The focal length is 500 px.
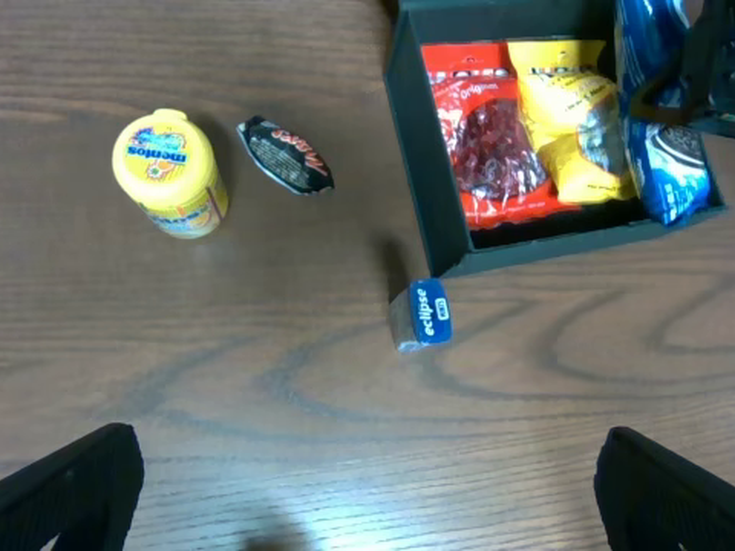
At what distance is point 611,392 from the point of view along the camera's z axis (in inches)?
15.19

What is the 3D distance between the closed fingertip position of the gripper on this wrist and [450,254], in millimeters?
256

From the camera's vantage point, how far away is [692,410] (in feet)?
1.287

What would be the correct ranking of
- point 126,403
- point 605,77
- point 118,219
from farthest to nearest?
1. point 605,77
2. point 118,219
3. point 126,403

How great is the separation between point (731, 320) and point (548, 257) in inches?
6.83

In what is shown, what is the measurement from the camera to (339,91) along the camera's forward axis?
1.339 feet

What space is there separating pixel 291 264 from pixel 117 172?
0.442 ft

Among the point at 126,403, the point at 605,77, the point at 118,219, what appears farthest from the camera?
the point at 605,77

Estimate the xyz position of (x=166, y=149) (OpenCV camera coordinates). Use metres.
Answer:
(-0.115, -0.072, 0.283)

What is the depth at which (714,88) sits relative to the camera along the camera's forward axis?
0.243m

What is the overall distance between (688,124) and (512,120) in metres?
0.131

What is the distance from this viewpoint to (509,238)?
37.6cm

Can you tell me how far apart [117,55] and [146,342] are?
0.228m

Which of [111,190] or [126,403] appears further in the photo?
[111,190]

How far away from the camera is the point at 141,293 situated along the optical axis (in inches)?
13.90

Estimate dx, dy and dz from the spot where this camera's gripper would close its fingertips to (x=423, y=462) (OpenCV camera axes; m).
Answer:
(0.041, 0.101, 0.261)

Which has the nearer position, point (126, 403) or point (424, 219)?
point (126, 403)

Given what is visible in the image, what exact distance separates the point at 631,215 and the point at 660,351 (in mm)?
113

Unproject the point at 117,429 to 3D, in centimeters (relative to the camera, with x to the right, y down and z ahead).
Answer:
(-4.6, 2.8, 9.1)

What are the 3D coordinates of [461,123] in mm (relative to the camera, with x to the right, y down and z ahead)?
(73, -118, 384)

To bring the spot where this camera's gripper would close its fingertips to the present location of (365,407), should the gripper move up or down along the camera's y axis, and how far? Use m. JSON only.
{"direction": "down", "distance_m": 0.061}

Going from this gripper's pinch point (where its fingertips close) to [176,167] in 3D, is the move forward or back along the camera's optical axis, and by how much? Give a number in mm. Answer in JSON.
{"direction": "forward", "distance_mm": 187}

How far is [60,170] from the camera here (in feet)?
1.190

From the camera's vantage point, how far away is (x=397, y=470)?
35.2 cm

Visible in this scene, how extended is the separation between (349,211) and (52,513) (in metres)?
0.328

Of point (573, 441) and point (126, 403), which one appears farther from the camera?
point (573, 441)

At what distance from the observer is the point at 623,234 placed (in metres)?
0.364
